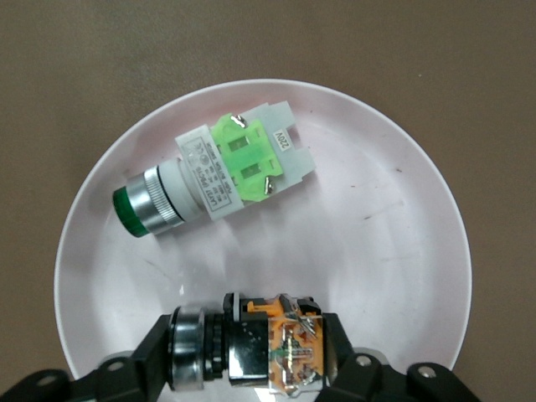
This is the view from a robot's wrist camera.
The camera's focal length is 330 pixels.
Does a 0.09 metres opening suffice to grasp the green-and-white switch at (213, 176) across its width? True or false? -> True.
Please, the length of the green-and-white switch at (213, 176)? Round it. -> About 0.08 metres.
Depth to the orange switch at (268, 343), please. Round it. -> About 0.13 metres.
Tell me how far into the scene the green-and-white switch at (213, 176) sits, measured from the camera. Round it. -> About 0.13 metres.
